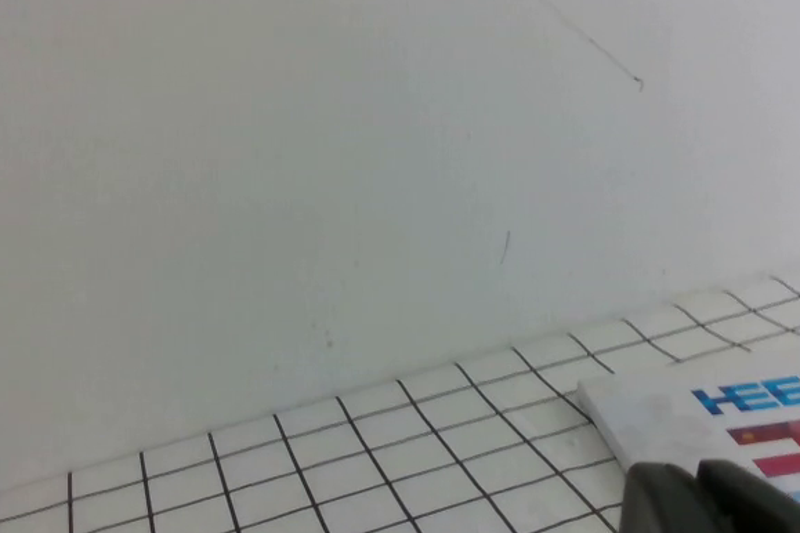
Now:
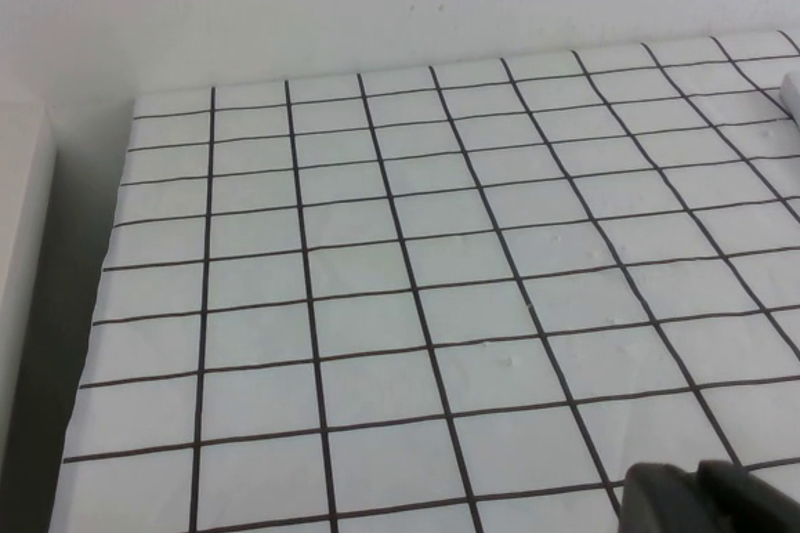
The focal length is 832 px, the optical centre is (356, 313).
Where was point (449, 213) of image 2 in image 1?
out of view
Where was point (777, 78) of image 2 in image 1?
[572, 382]
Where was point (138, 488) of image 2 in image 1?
out of view
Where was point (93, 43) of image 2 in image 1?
out of view
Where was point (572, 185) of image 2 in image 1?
[415, 526]
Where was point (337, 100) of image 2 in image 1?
[192, 466]
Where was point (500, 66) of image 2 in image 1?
[337, 405]
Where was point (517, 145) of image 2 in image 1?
[361, 489]
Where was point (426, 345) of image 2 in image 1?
out of view
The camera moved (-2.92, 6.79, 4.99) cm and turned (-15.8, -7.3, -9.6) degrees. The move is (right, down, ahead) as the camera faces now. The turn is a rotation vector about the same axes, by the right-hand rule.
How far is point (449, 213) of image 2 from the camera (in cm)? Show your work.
In image 1: out of view, so can't triangulate
Depth by eye: about 44.2 cm
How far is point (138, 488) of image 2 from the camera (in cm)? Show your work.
In image 1: out of view, so can't triangulate
Depth by eye: about 31.9 cm
